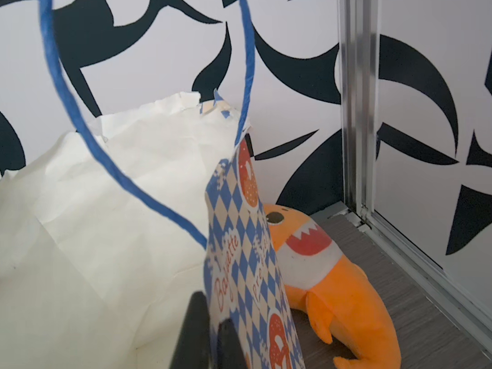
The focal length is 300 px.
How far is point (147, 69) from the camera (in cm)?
34.0
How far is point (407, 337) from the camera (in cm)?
32.2
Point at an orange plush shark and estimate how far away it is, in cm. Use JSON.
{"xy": [337, 285], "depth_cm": 32.1}
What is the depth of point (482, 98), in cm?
28.4
